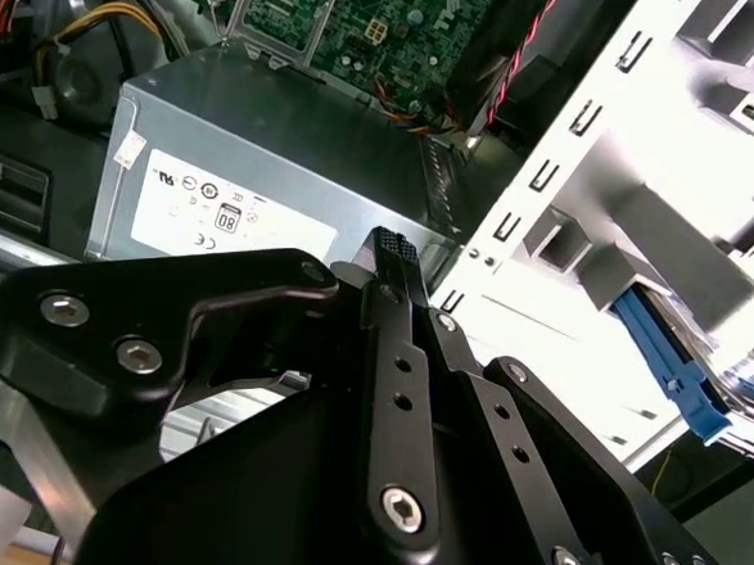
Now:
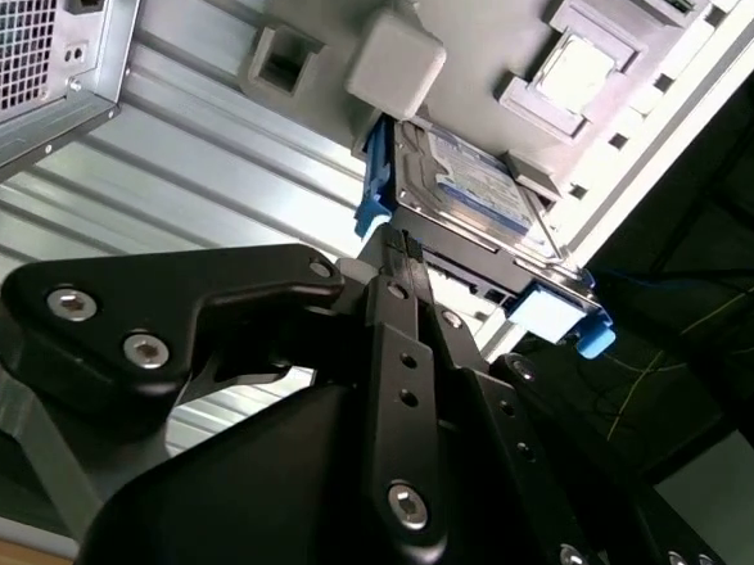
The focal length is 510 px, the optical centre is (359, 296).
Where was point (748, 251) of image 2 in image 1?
out of view
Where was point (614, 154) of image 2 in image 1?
out of view
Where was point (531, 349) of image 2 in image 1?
hidden
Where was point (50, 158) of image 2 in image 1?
hidden
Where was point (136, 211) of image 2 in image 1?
hidden
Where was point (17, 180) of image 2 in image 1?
hidden
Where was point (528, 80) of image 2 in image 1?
[740, 248]
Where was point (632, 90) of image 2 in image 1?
out of view
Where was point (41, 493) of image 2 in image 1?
on the gripper
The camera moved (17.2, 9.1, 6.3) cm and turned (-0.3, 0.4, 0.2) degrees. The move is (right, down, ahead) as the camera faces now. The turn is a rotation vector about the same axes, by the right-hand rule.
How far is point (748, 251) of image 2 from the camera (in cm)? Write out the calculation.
Match in image 1: out of view, so can't triangulate
Estimated depth ≈ 125.4 cm
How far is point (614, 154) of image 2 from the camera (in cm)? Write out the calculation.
Match in image 1: out of view, so can't triangulate
Estimated depth ≈ 33.2 cm
